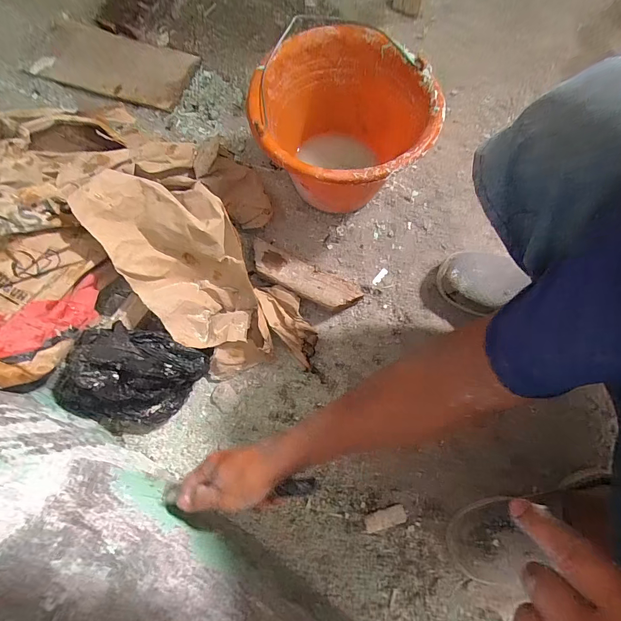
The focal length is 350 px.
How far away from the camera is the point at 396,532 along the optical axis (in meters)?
0.487

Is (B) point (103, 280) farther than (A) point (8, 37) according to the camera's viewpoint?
No

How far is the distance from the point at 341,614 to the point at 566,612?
386 millimetres

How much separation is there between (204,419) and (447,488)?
0.370 meters

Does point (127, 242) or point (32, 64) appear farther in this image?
point (32, 64)

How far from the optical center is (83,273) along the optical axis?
1.442 feet

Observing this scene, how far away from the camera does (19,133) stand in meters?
0.453

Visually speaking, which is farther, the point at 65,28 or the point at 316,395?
the point at 65,28

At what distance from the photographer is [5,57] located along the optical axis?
68.2 centimetres

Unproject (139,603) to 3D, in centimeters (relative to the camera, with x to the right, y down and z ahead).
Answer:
(-13.1, 22.4, 26.4)

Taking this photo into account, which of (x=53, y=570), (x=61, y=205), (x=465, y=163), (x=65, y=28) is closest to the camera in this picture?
(x=53, y=570)

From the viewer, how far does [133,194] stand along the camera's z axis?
1.440 ft

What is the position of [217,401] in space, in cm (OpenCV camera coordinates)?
(-14.0, 13.7, 51.9)

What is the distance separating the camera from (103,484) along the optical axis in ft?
1.208

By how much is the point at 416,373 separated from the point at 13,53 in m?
0.955

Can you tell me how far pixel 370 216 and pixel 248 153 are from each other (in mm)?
251

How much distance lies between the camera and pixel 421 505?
491 millimetres

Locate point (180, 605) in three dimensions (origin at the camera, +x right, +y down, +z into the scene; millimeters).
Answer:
(-108, 246, 288)

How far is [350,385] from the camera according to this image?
533 mm

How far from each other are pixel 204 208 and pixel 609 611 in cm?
50.0

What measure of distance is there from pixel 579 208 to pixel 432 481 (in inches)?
16.28

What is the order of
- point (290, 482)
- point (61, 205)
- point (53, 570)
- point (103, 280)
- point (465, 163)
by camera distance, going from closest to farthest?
point (53, 570) → point (290, 482) → point (61, 205) → point (103, 280) → point (465, 163)

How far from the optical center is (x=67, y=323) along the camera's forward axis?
0.437 meters
